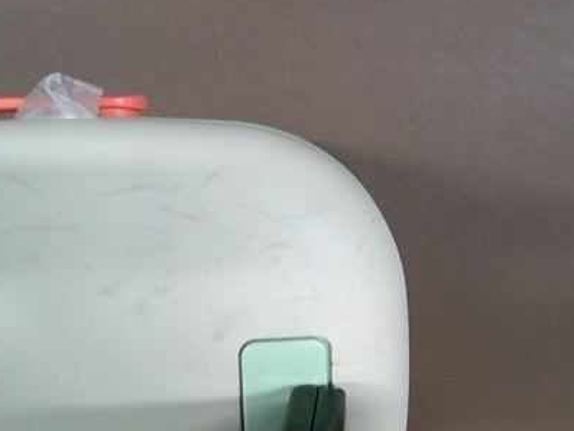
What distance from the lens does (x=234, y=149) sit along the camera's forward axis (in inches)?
6.16

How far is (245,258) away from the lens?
0.15 m

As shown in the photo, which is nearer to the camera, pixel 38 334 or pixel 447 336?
pixel 38 334

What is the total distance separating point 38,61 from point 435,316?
0.27 metres

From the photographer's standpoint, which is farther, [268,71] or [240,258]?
[268,71]

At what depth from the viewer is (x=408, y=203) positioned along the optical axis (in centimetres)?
33.2

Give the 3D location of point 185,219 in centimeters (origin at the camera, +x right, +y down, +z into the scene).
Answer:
(-2.7, 0.1, 15.4)

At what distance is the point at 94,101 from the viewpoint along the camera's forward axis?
17.0 cm

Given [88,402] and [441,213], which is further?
[441,213]

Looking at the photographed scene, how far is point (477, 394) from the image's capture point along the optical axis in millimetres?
350

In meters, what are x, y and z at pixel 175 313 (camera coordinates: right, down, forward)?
(-0.030, 0.026, 0.156)

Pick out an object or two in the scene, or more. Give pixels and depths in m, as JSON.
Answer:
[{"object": "button", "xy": [273, 370], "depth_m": 0.158}]

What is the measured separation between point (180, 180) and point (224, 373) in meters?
0.06

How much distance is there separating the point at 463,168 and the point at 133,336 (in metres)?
0.23

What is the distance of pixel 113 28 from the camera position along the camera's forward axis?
320mm

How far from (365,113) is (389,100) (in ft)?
0.05

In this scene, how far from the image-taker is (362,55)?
1.050 feet

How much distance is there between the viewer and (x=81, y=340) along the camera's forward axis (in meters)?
0.16
